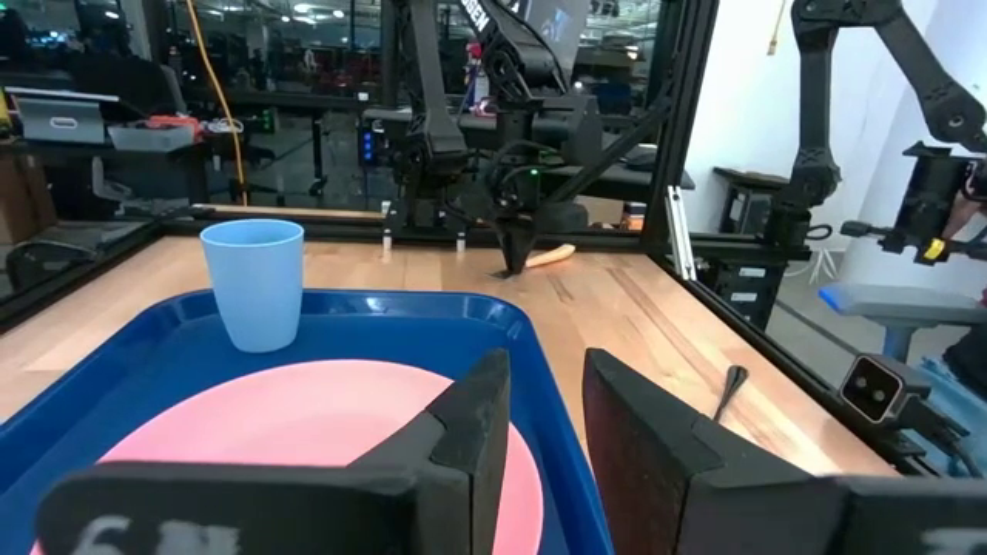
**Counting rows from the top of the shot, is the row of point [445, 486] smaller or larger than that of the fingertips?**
larger

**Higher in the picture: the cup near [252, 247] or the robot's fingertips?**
the cup near [252, 247]

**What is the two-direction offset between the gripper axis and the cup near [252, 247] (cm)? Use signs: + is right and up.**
[-20.8, -5.5]

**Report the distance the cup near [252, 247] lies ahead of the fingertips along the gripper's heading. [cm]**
28.6

